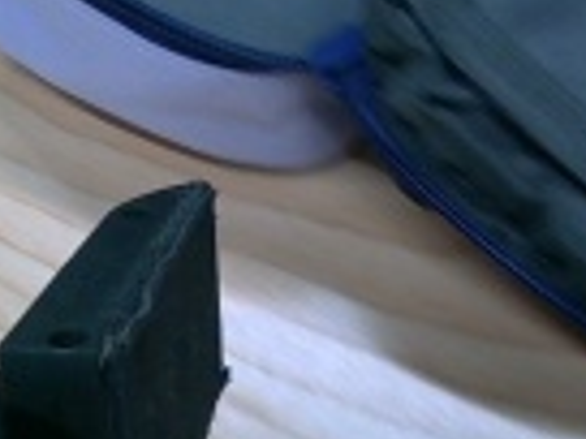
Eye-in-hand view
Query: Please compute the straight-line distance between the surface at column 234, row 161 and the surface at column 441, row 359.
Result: 61 millimetres
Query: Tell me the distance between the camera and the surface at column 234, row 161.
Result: 193 millimetres
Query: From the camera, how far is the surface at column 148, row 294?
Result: 82 millimetres
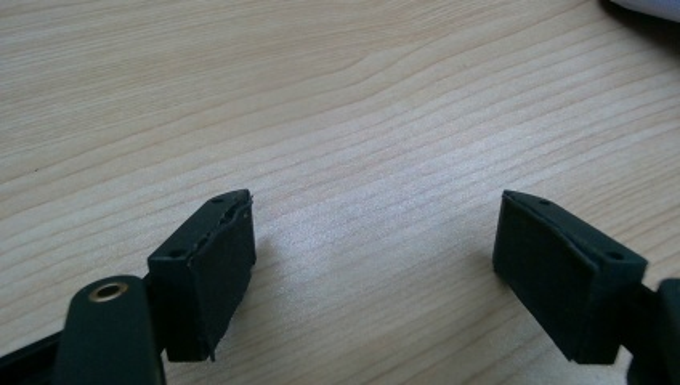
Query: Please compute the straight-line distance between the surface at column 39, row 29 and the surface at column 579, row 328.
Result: 224 millimetres
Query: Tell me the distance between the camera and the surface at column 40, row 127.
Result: 128 millimetres
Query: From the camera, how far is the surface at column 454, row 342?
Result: 92 millimetres
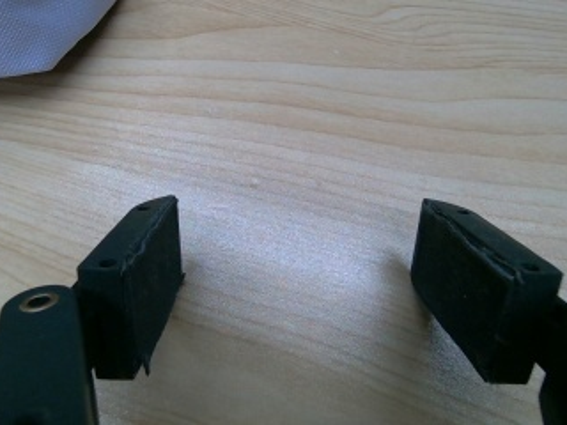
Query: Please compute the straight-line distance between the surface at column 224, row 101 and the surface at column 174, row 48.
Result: 35 millimetres
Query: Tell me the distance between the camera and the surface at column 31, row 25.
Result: 122 millimetres
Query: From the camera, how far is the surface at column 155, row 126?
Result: 127 millimetres
